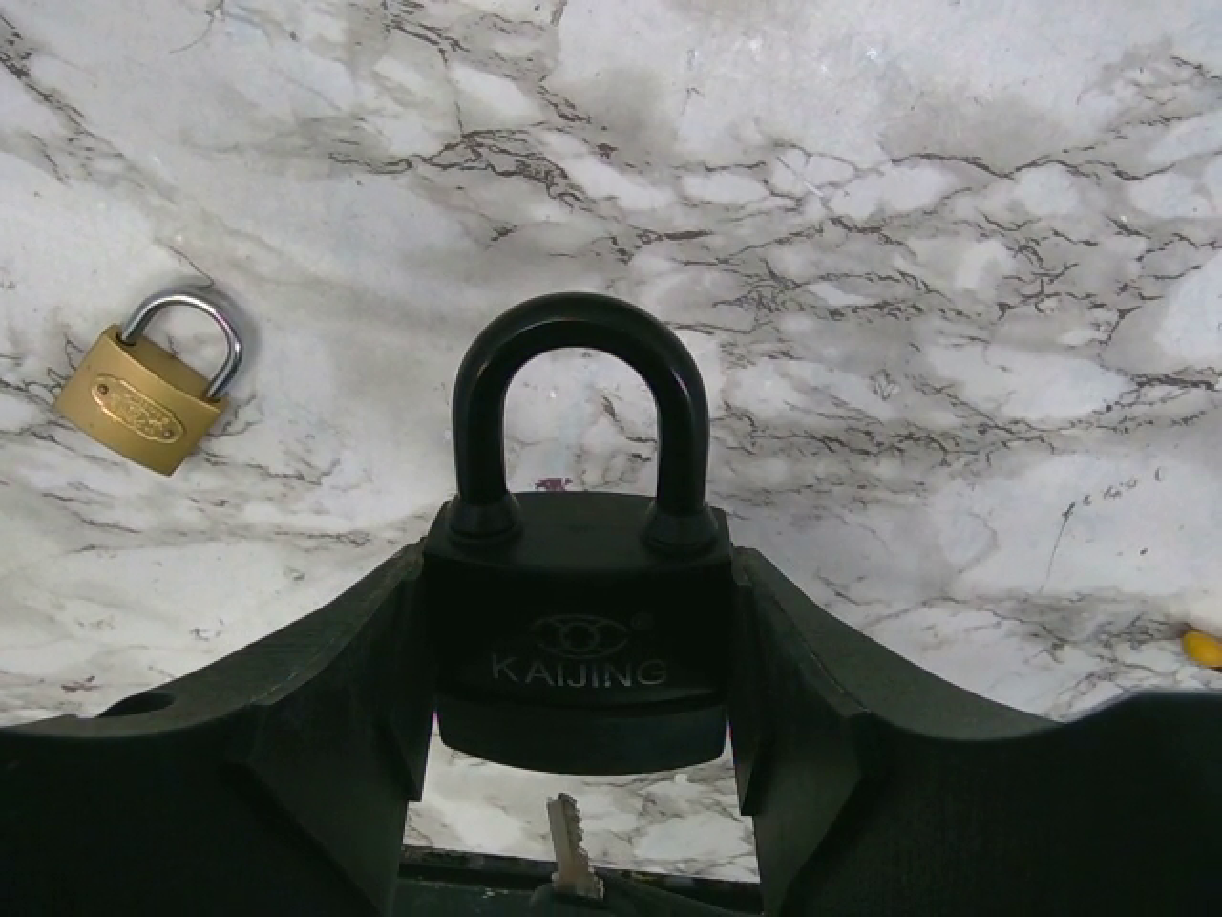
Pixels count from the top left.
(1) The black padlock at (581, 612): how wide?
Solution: 5.4 centimetres.
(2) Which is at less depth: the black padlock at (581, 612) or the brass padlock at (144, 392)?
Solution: The black padlock.
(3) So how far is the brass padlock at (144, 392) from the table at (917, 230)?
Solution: 23.0 centimetres.
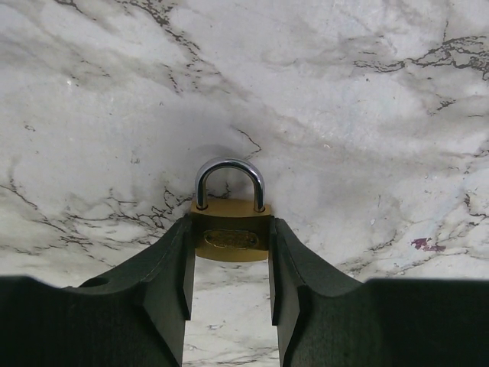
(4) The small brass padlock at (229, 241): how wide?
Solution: 3.6 centimetres.
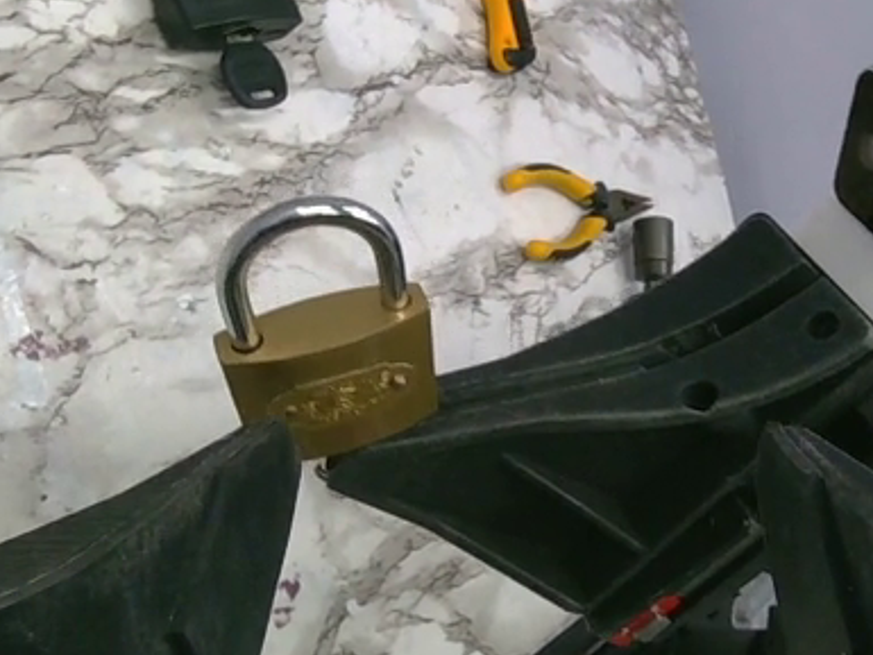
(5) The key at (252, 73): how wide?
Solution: 2.5 centimetres.
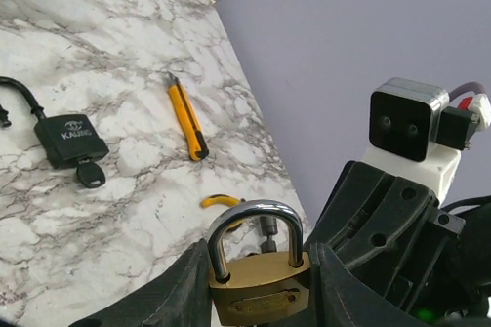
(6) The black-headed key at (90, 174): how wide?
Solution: 3.0 centimetres.
